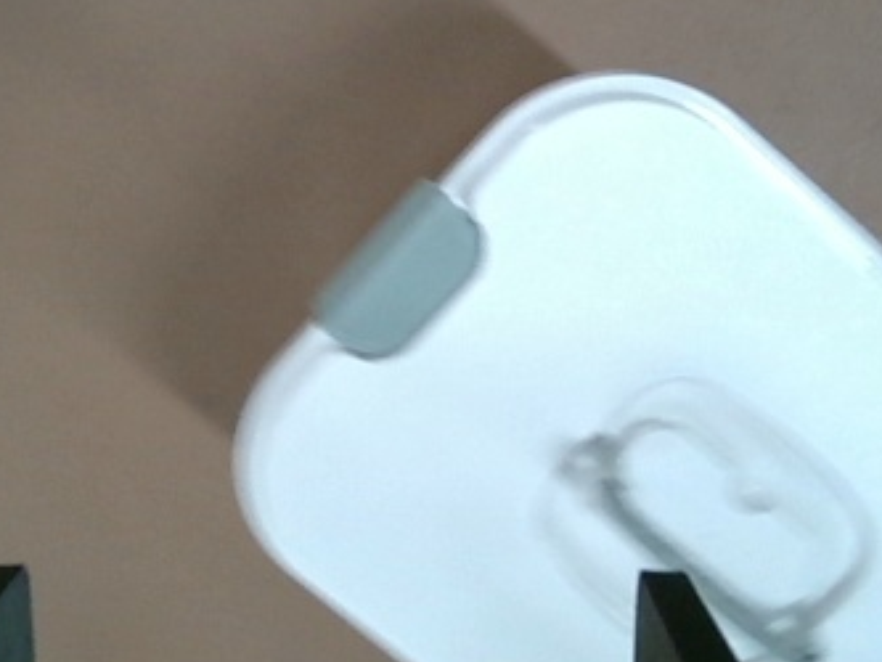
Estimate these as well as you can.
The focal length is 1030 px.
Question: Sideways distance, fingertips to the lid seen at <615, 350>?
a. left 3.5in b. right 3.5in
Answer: b

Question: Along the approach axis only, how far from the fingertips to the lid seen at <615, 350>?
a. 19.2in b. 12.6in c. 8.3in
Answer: c

